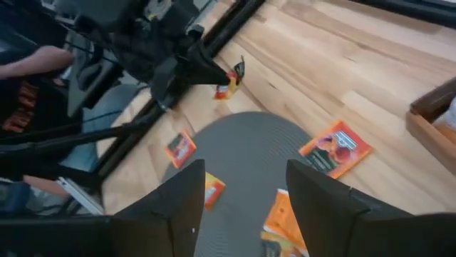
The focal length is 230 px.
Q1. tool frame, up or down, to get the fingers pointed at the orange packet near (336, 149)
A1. down

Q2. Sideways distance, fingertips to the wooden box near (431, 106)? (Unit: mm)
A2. right 206 millimetres

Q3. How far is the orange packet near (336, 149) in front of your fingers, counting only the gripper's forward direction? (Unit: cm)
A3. 19.7 centimetres

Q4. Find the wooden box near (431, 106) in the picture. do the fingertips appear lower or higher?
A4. lower

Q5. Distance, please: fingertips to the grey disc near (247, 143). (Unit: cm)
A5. 31.0 centimetres

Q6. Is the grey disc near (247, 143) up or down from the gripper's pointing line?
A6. down

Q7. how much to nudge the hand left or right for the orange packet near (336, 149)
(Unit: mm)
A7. right 144 millimetres

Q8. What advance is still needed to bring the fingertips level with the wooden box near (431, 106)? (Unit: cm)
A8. 13.9 centimetres

